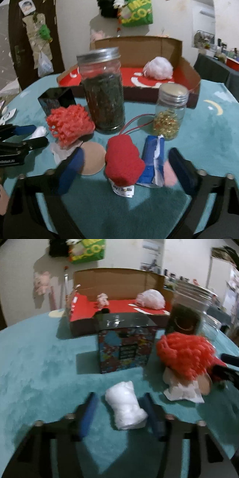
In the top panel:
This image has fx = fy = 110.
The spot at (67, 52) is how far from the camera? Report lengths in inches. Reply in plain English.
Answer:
From where the picture was taken, the spot at (67, 52) is about 51.9 in away.
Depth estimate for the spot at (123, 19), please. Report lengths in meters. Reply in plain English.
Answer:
The spot at (123, 19) lies at roughly 0.765 m from the camera.
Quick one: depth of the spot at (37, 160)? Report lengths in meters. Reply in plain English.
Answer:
The z-distance from the camera to the spot at (37, 160) is 0.148 m.
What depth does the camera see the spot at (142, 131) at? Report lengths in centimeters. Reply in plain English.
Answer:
In camera coordinates, the spot at (142, 131) has a depth of 18.2 cm.
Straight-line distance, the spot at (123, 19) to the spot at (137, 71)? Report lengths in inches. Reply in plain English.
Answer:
The 3D distance between the spot at (123, 19) and the spot at (137, 71) comes to 33.6 in.
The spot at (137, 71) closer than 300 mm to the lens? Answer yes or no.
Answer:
no
